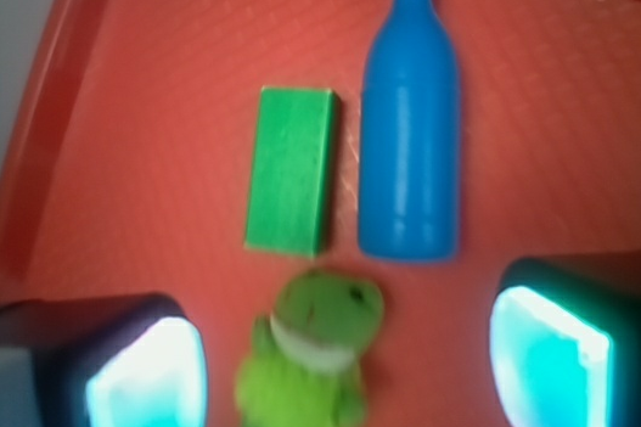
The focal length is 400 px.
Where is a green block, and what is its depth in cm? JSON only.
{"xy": [292, 169], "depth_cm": 13.8}
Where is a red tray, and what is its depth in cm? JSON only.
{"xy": [612, 122], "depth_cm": 13.2}
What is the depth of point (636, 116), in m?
0.131
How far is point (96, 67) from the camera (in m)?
0.170
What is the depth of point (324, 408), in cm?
11.9
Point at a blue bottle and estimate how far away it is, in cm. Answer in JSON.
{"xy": [408, 122], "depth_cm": 12.3}
